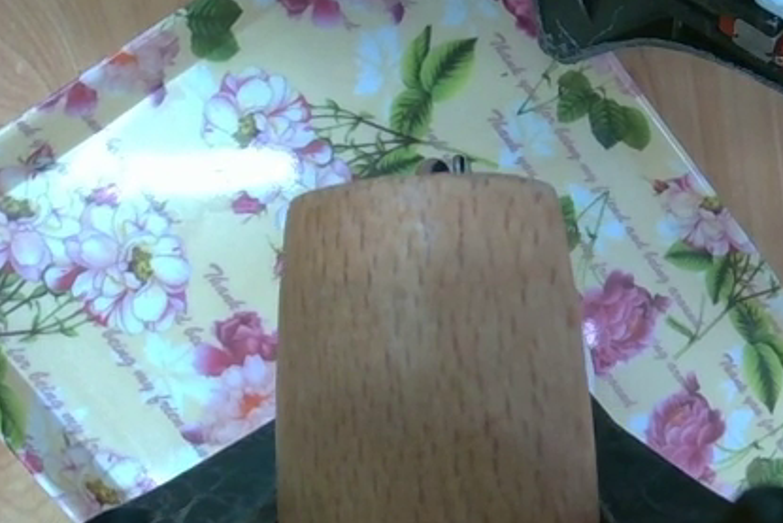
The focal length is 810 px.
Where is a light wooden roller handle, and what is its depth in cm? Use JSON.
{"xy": [434, 412], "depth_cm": 7.8}
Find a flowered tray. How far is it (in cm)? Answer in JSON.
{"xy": [78, 257], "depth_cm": 23.8}
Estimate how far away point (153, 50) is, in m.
0.235
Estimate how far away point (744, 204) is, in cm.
29.4
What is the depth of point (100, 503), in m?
0.230
